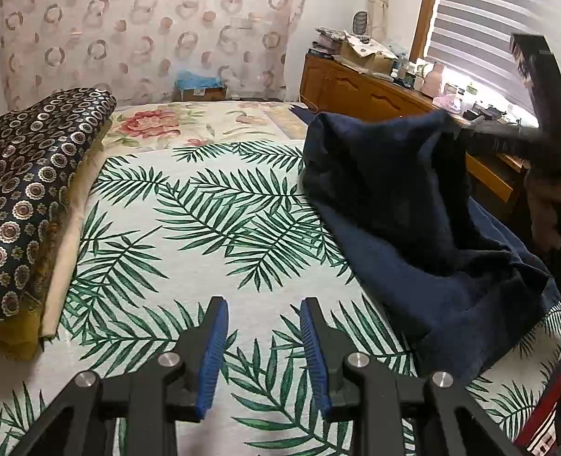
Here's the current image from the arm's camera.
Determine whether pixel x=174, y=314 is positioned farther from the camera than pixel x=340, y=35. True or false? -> False
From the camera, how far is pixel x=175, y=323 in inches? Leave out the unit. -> 7.1
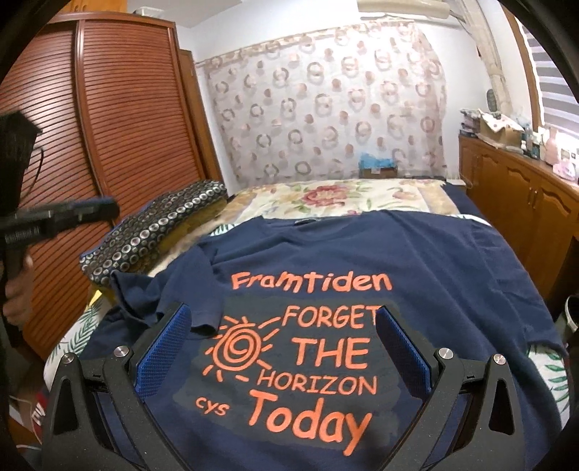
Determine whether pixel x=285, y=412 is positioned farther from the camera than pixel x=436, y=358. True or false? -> True
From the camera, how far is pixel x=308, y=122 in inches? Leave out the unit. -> 72.0
